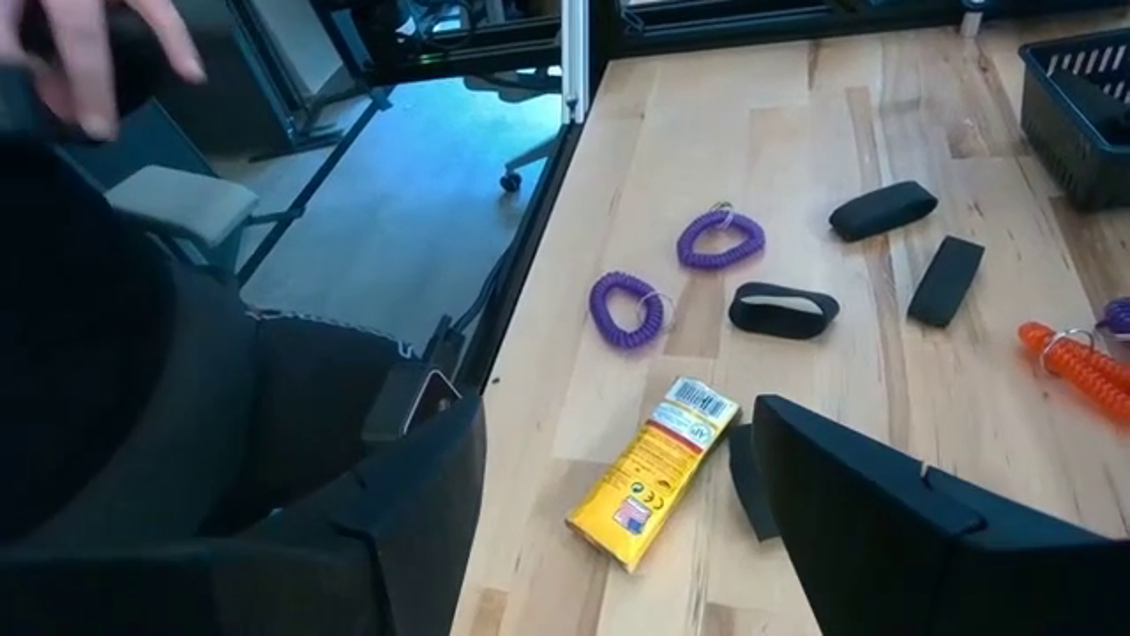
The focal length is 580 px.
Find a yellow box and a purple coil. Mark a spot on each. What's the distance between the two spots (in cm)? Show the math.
Yellow box: pixel (622, 513), depth ≈ 25.7 cm
Purple coil: pixel (618, 281), depth ≈ 36.4 cm
Offset across the image ≈ 11.1 cm
Depth offset = 36.4 - 25.7 = 10.7 cm
Distance = sqrt(offset across the image^2 + depth offset^2) = sqrt(11.1^2 + 10.7^2) = 15.4 cm
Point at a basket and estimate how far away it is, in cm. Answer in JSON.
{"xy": [1084, 159], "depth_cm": 30.3}
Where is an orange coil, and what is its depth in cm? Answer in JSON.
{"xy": [1081, 363], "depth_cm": 26.1}
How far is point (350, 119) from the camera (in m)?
2.45
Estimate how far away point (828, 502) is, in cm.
8.0
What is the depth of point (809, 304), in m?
0.31
